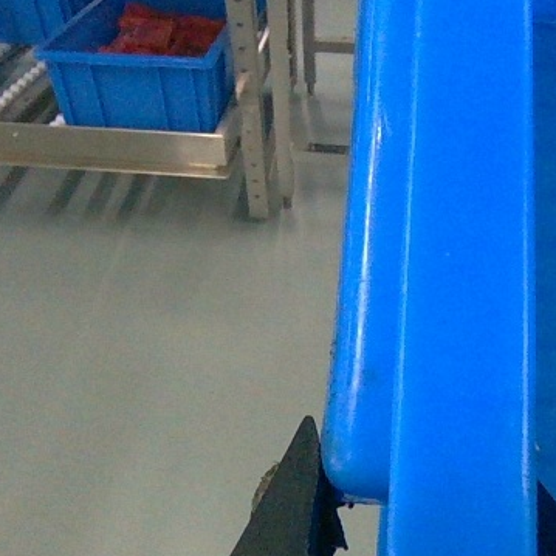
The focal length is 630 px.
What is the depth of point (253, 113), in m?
1.408
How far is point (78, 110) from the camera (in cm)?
129.9
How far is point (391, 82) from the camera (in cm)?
7.8
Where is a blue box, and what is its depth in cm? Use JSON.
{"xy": [140, 92], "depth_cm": 126.5}
